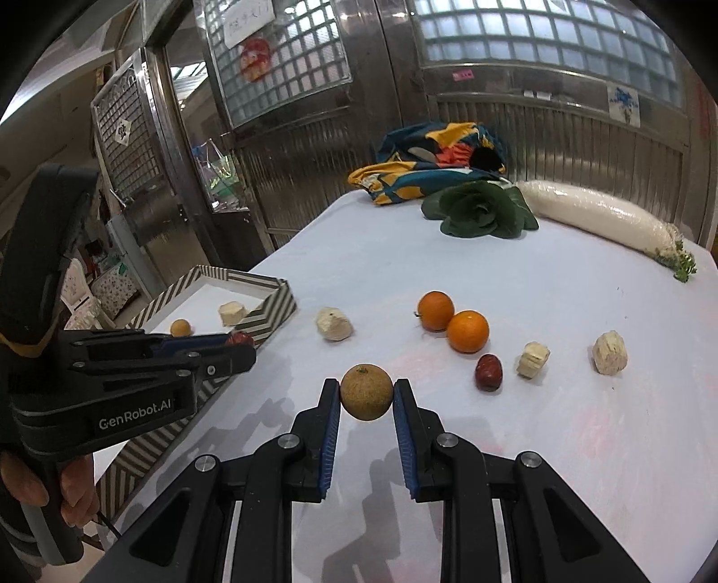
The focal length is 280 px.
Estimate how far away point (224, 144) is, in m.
0.929
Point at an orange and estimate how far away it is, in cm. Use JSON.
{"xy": [467, 332], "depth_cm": 19.8}
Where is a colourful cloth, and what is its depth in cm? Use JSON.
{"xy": [437, 158], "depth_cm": 49.3}
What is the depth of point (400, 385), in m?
0.113
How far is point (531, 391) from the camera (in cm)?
17.0
